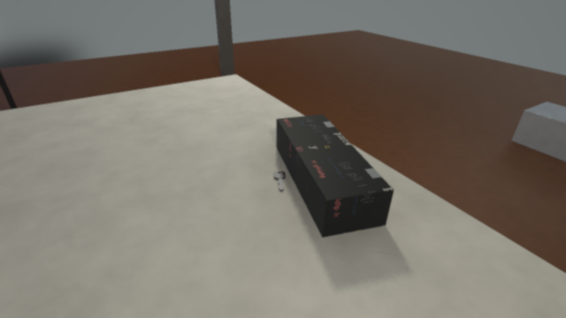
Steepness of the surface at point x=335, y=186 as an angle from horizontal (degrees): 0
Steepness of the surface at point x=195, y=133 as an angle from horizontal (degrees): 0
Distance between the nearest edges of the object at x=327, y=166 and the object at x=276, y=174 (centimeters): 0.7
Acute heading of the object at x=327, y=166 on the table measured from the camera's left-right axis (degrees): 75
